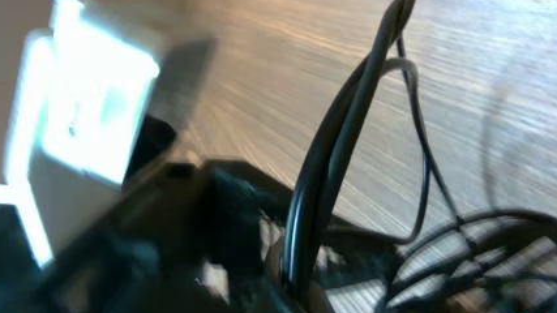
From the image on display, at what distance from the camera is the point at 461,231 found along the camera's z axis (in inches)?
8.82

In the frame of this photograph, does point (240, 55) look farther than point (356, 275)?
Yes

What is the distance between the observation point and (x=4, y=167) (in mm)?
809

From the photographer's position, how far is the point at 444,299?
231 mm

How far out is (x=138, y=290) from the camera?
110 millimetres

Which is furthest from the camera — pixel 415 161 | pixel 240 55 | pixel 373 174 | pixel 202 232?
pixel 240 55

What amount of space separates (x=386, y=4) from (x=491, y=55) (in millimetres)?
98

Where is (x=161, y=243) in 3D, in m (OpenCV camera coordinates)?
(-0.035, 0.026, 0.127)

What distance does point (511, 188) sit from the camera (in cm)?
19.9

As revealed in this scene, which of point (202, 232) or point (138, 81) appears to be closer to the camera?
point (138, 81)

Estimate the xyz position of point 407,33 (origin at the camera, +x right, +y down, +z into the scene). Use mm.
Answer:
(83, -80, 268)

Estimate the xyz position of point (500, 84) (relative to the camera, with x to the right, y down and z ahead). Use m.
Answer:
(0.112, -0.037, 0.207)

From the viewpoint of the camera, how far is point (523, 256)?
19.2cm

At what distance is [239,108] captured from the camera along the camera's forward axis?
517 millimetres

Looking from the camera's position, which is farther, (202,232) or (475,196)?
(475,196)

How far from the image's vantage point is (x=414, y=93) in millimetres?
251

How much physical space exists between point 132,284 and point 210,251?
63 mm

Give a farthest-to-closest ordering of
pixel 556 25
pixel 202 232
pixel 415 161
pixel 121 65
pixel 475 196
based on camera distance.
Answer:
pixel 415 161, pixel 475 196, pixel 556 25, pixel 202 232, pixel 121 65

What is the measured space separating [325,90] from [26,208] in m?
0.27

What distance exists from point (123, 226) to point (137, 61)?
54 mm

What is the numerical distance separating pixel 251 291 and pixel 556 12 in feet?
0.60

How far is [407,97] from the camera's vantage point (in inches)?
10.43

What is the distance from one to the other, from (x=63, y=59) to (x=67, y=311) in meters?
0.06
